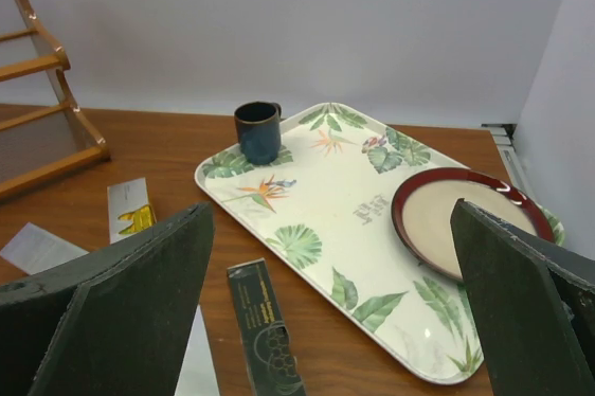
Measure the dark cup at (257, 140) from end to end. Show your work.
True size ≈ 9.4 cm
Edges: (257, 102), (257, 164)
Apparent size = 164 - 102 = 62 px
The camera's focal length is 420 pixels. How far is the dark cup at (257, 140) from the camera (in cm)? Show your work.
Depth = focal length * true size / apparent size = 420 * 9.4 / 62 = 63.7 cm
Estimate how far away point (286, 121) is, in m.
0.706
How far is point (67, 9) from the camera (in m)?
0.683
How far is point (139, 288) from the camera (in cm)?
9.4
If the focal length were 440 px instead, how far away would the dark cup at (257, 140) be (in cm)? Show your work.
Depth = focal length * true size / apparent size = 440 * 9.4 / 62 = 66.7 cm
